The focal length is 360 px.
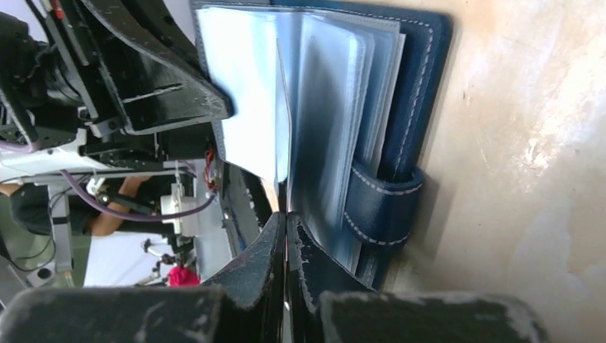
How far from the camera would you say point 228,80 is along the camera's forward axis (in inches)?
7.71

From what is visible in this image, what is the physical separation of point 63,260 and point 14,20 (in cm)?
69.4

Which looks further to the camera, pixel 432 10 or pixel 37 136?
pixel 37 136

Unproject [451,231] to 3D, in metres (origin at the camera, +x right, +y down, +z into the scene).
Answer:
(0.039, 0.016, 0.095)

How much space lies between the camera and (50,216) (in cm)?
76.5

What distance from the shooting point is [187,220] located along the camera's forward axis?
2.777 feet

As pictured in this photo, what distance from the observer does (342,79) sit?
11.8 centimetres

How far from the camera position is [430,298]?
33 mm

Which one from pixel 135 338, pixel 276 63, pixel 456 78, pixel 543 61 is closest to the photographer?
pixel 135 338

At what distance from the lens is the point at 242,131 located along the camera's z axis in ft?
0.686

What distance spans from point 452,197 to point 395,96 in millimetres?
33

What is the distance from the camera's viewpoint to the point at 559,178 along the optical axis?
2.68 inches

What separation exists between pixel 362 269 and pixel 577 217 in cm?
7.3

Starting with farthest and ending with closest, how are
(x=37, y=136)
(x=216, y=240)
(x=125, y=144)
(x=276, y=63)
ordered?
(x=216, y=240)
(x=125, y=144)
(x=37, y=136)
(x=276, y=63)

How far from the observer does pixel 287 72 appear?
0.154m

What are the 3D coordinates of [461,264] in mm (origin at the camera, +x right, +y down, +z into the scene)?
(41, 24, 93)

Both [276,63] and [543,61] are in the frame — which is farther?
[276,63]

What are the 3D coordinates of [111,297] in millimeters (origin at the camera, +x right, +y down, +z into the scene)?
(-18, 12, 32)

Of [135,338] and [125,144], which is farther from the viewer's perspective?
[125,144]

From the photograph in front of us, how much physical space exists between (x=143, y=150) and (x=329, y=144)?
13.90 inches

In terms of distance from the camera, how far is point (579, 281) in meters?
0.066

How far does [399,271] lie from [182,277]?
116.31 inches

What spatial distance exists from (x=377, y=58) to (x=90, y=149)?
0.402 meters
